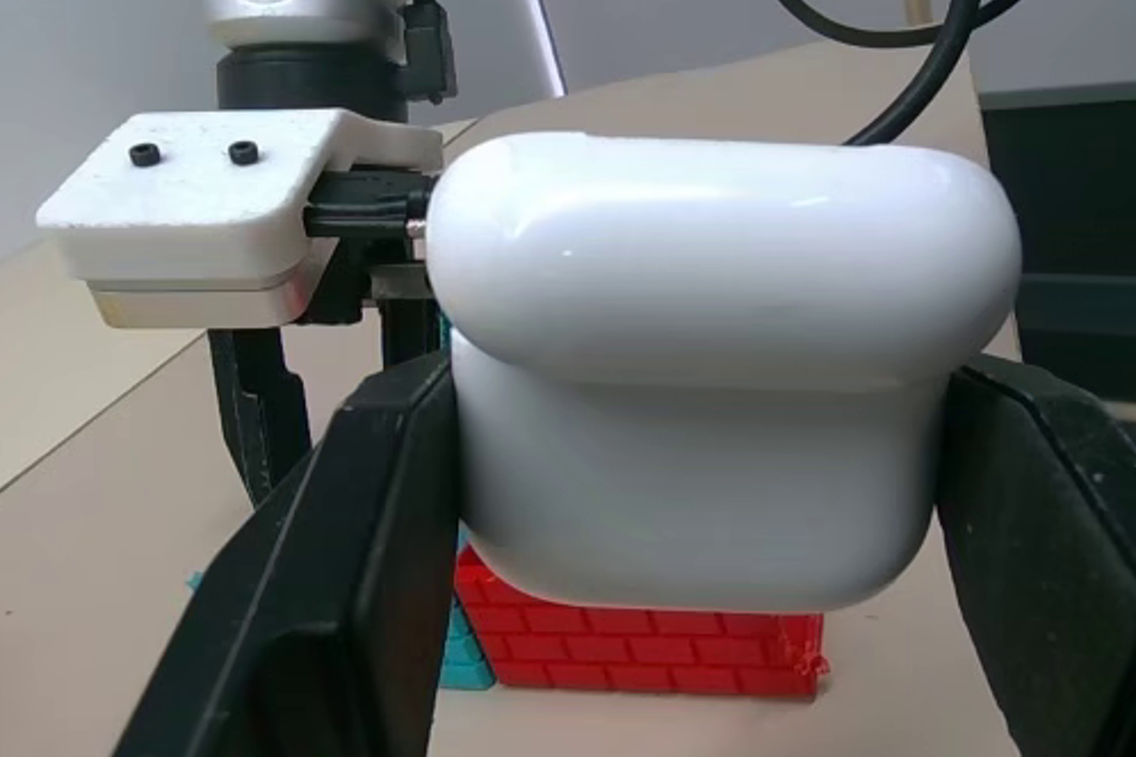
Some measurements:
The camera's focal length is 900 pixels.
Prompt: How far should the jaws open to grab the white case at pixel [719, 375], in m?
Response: 0.047 m

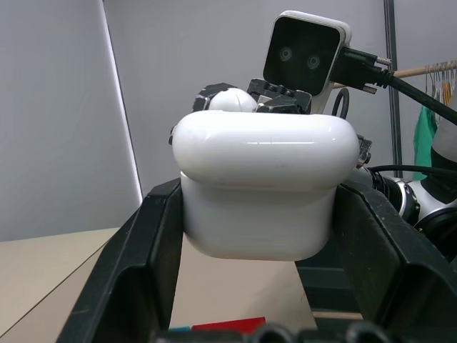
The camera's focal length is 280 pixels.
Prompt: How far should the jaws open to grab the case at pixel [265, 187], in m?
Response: 0.047 m

